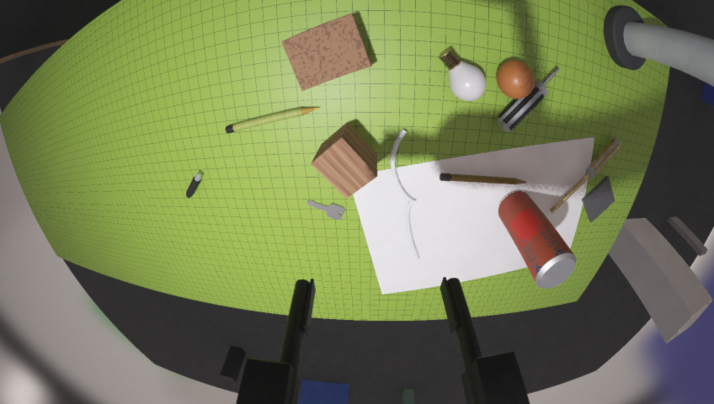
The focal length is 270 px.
How far away from the viewer does the pen seen at x=269, y=119 sit? In cm, please. Return JSON. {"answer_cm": 28.3}
What's the distance to the can seen at x=536, y=240 from the camera position? In cm, please. Return JSON. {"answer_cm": 24.3}
In terms of distance from the camera, does the bulb seen at x=463, y=77 exceed the pencil seen at x=480, y=178? Return JSON. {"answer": false}
Compute the norm of the vector from the bulb seen at x=463, y=77 to the can seen at x=536, y=240. In cm, please. Return JSON. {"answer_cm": 18.6}
